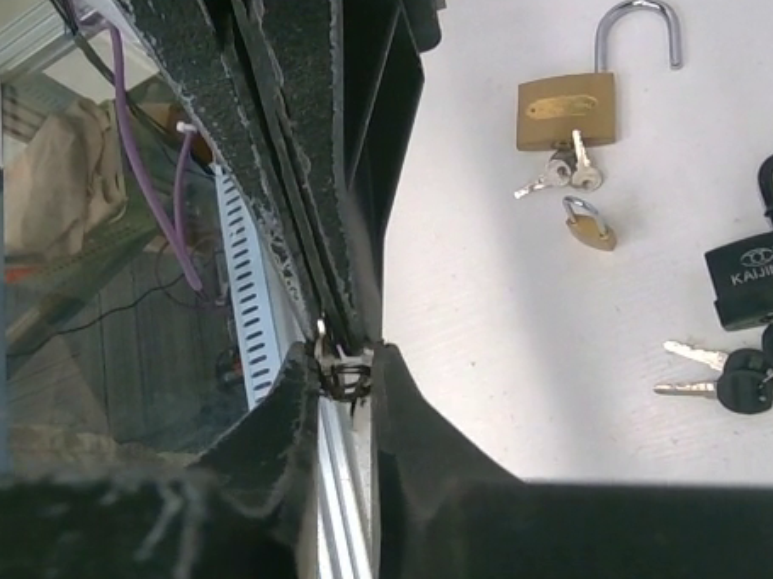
1. If a visual-servo error is the black padlock's pixel position minus the silver key near 585,179's, does the x part of that error point left or right?
A) right
B) left
A
2. If this picture were rotated 180 degrees, would the black padlock end up to the left or right of the silver key near 585,179?
A) right
B) left
B
